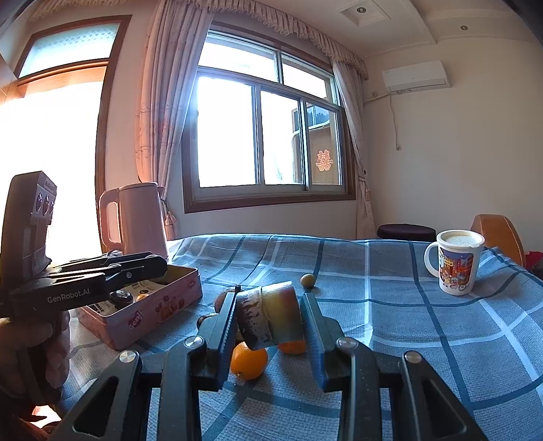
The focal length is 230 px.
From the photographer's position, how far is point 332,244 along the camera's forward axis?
49.0 centimetres

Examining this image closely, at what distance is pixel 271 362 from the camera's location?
0.195 meters

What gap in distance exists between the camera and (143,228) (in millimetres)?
525

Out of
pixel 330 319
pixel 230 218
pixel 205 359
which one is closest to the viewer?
pixel 205 359

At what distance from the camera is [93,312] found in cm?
19.7

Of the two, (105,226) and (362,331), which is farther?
(105,226)

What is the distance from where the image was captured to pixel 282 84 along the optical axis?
5.809 feet

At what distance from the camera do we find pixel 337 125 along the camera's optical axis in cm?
228.8

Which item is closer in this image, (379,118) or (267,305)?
(267,305)

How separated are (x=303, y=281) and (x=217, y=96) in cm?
157.8

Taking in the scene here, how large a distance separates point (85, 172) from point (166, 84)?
0.696 m

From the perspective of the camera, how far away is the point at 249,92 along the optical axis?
1635 mm

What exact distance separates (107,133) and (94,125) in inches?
4.82

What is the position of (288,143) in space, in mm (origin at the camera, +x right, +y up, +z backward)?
(153, 695, -1945)

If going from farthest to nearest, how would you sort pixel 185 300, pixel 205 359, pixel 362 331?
1. pixel 185 300
2. pixel 362 331
3. pixel 205 359

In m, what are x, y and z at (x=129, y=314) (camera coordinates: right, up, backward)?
(-0.178, -0.112, -0.220)

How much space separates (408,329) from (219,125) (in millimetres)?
1632

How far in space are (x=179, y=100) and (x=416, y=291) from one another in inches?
54.89

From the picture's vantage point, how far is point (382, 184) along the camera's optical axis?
2.407 meters

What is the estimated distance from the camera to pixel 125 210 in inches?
19.89

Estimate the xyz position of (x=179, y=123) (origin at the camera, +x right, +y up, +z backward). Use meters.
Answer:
(-0.520, 0.571, -1.133)

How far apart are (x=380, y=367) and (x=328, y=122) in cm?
258.7

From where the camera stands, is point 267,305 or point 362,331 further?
point 362,331
